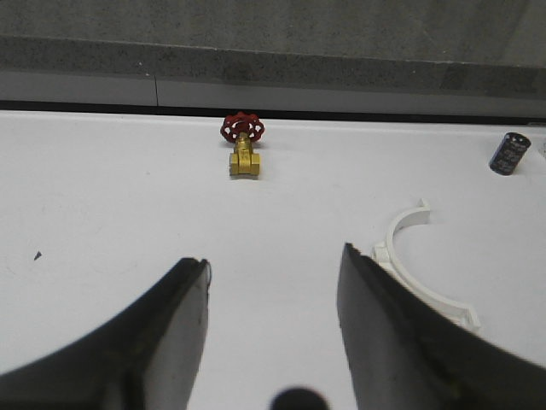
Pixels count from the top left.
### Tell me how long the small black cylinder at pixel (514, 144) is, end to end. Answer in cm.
5.2

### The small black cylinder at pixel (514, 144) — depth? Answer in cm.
50.6

